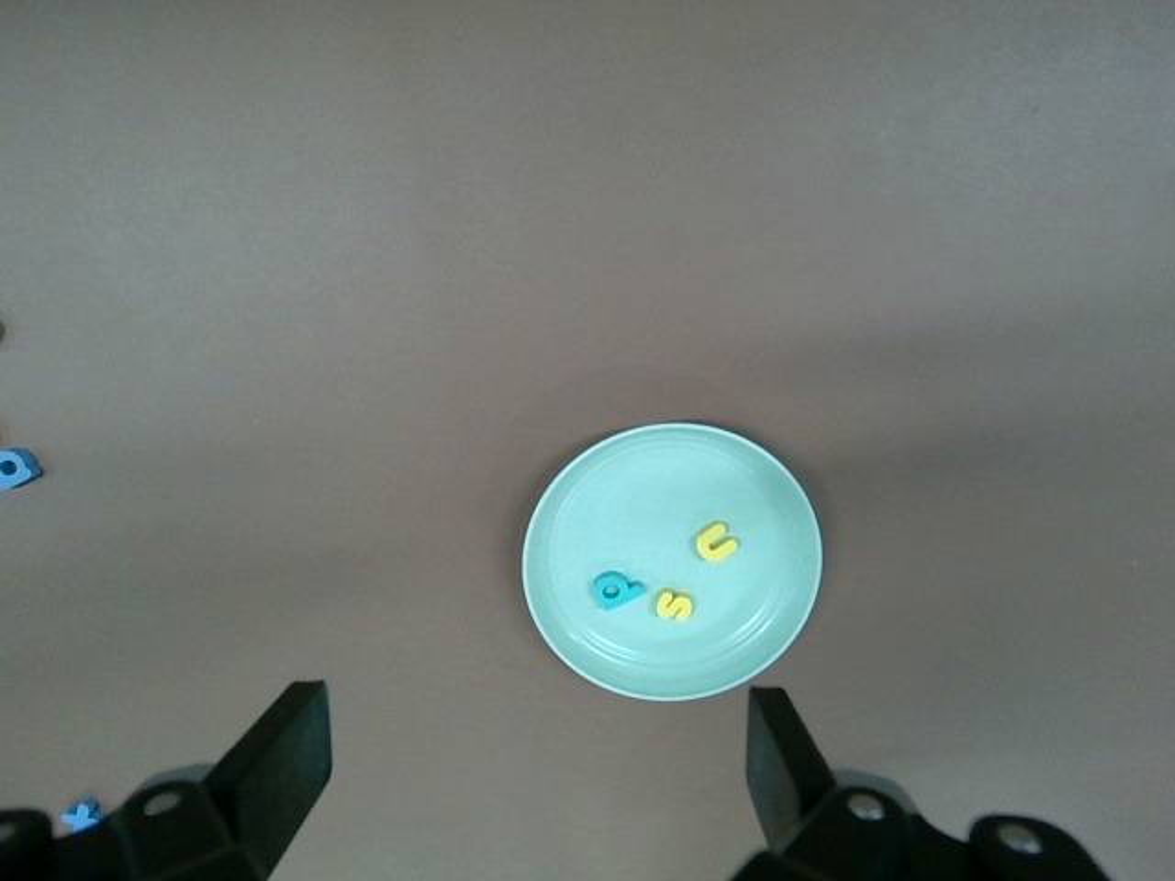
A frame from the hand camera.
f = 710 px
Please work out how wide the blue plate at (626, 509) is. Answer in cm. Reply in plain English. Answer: Somewhere near 19.6 centimeters.
